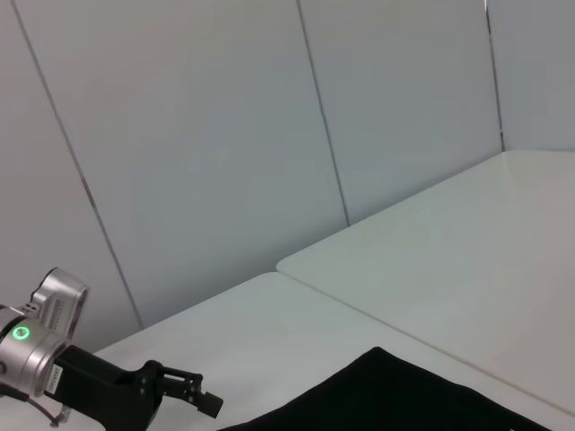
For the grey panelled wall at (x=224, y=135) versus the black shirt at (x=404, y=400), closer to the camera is the black shirt.
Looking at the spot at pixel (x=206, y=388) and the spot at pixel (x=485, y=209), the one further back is the spot at pixel (x=485, y=209).
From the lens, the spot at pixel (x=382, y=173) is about 101.0 centimeters away.
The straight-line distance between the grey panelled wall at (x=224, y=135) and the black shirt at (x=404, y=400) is 51.0 centimeters.
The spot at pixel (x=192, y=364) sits 67.1 centimeters from the camera.
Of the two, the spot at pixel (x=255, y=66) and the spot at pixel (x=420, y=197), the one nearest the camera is the spot at pixel (x=255, y=66).
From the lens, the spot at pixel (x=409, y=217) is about 93.8 centimeters away.
